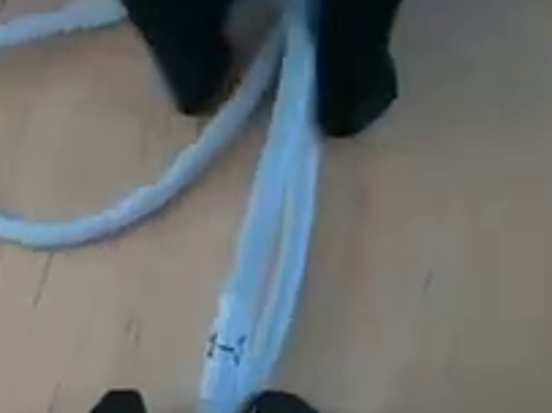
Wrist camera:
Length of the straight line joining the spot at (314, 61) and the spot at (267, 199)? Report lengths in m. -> About 0.02 m, straight-line.
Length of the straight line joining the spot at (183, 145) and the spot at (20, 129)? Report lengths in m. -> About 0.03 m, straight-line.
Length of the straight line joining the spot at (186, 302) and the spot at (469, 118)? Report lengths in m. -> About 0.04 m, straight-line.
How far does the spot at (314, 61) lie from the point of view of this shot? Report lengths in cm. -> Somewhere near 12 cm.
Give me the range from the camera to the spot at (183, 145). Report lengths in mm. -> The depth is 127 mm.
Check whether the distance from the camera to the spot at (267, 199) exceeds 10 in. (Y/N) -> N
